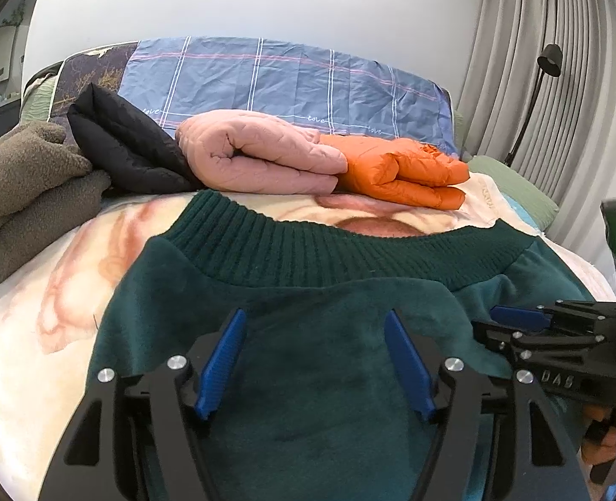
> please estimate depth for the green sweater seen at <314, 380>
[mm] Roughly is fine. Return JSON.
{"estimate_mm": 110}
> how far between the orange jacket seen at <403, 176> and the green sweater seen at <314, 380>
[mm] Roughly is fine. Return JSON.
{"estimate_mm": 344}
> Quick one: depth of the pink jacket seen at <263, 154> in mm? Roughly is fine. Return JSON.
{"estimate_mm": 311}
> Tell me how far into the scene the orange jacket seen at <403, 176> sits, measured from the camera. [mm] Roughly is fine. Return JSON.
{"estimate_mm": 370}
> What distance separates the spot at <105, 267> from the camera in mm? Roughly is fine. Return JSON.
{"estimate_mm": 180}
